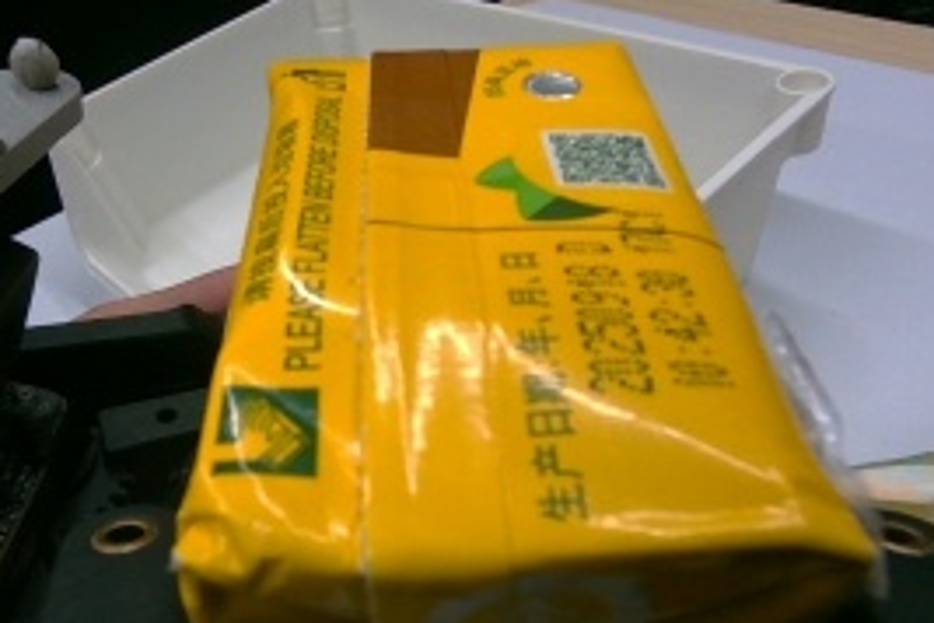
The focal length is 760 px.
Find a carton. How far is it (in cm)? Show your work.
Location: (501, 372)
Endpoints: (208, 407), (788, 407)
Size in the image = 788 - 208 = 580 px
Real size ≈ 4.8 cm
Distance = focal length × real size / size in the image = 760 × 4.8 / 580 = 6.3 cm
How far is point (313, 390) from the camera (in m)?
0.063
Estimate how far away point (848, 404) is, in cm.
25.9
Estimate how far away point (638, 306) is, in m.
0.067
